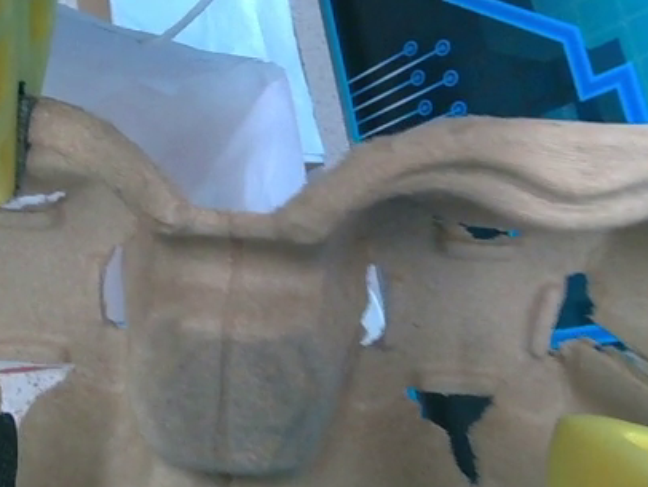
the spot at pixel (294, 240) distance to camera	4.1 inches
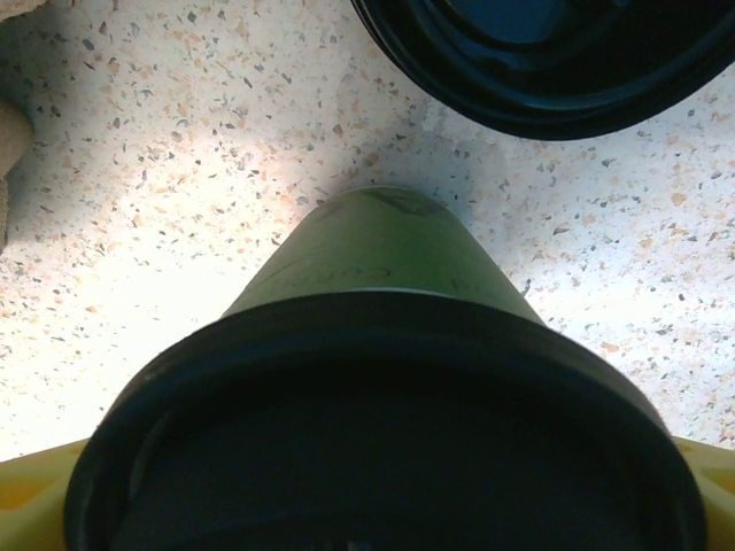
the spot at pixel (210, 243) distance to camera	6.3 inches
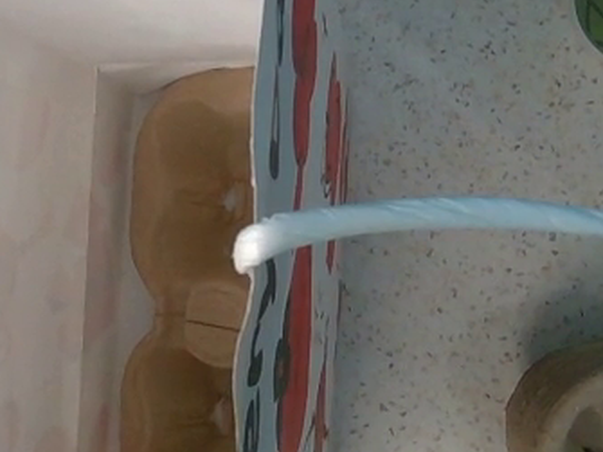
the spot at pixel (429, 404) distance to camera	13.7 inches
